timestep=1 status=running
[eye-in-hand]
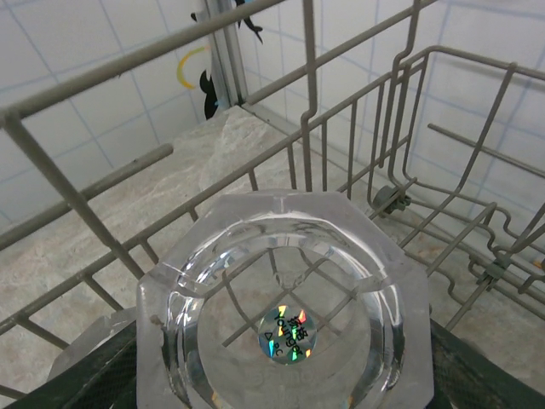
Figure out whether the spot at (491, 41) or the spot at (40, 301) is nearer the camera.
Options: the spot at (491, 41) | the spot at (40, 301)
the spot at (40, 301)
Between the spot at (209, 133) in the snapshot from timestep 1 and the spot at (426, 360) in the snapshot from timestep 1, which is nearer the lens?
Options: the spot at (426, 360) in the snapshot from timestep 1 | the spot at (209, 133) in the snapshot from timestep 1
the spot at (426, 360) in the snapshot from timestep 1
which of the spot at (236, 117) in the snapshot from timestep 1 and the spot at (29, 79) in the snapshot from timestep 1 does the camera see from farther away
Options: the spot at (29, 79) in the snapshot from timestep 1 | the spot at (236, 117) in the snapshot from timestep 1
the spot at (236, 117) in the snapshot from timestep 1
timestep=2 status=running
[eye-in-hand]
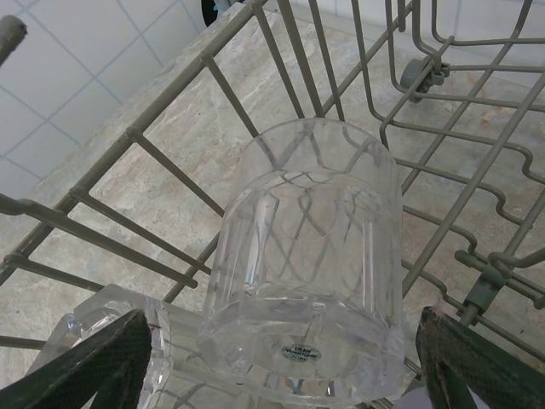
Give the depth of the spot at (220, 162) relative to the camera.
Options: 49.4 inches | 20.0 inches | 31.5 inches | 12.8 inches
12.8 inches
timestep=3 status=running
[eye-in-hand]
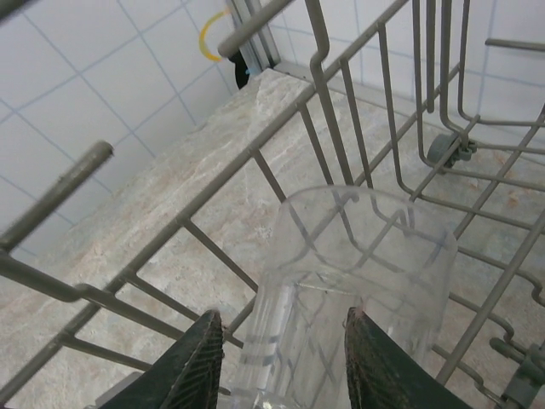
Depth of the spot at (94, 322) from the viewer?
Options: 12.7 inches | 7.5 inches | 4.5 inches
12.7 inches
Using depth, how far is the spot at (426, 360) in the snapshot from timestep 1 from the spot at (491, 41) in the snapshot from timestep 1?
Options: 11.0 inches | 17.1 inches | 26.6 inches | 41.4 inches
11.0 inches
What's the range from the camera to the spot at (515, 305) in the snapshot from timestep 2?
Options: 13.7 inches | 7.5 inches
7.5 inches
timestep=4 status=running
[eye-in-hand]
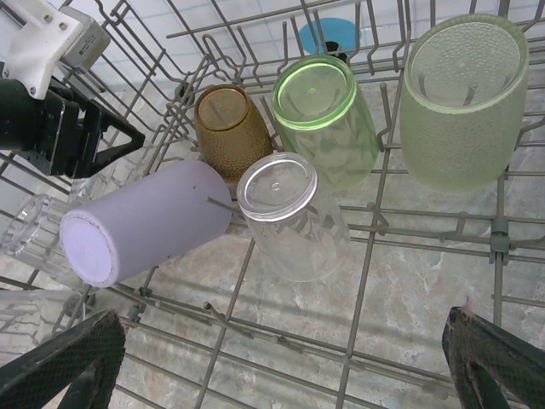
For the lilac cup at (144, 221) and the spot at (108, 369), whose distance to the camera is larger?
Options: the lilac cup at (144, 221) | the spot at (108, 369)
the lilac cup at (144, 221)
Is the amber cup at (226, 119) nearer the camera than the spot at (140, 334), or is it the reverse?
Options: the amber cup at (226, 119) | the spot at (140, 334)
the amber cup at (226, 119)
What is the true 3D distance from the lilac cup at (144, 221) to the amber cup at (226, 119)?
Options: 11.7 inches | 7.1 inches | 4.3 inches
4.3 inches
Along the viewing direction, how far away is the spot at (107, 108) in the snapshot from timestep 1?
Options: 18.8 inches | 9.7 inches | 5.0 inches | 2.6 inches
18.8 inches
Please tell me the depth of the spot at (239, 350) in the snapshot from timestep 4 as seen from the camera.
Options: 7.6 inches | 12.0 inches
12.0 inches
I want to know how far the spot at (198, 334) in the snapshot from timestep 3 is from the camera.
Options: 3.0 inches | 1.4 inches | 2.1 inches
3.0 inches
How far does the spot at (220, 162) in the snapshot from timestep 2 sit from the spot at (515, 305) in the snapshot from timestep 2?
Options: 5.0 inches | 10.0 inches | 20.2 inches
10.0 inches
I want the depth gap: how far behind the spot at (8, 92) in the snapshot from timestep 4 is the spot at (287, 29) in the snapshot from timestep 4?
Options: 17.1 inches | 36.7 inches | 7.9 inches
7.9 inches
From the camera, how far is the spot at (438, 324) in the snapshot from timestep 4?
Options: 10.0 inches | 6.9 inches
10.0 inches
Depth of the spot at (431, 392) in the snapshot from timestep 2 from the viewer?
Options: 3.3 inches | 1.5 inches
3.3 inches
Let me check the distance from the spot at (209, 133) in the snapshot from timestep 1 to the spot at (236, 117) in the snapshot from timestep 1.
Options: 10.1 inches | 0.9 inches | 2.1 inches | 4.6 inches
2.1 inches
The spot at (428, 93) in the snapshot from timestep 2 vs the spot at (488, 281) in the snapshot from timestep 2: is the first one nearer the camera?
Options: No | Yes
No
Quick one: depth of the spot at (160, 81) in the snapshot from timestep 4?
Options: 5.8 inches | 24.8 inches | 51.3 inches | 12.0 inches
24.8 inches
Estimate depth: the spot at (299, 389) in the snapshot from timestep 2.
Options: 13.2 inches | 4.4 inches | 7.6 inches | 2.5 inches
4.4 inches
